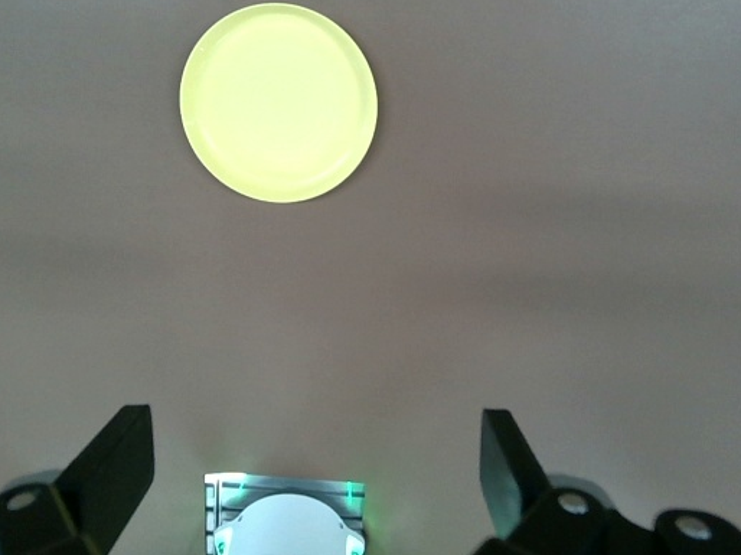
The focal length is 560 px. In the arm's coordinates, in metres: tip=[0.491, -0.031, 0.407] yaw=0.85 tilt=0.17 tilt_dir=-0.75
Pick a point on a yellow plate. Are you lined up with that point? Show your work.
Yellow plate: at (277, 87)
Where the gripper would land: (346, 165)
Gap right in the image ≈ -0.065 m
Gap up in the image ≈ 0.075 m
Image right, in the arm's axes = (cos(yaw), sin(yaw)) = (cos(0.85), sin(0.85)) = (0.660, 0.751)
Image up, in the arm's axes = (-sin(yaw), cos(yaw)) = (-0.751, 0.660)
Move = gap right × image right + gap up × image up = -0.065 × (0.660, 0.751) + 0.075 × (-0.751, 0.660) = (-0.099, 0.001) m
Target = tip + move = (0.491, -0.031) + (-0.099, 0.001) = (0.392, -0.030) m
Length of the move = √((-0.099)² + 0.001²) = 0.099 m
Lined up (within 0.02 m)? 0.099 ≥ 0.02, so no
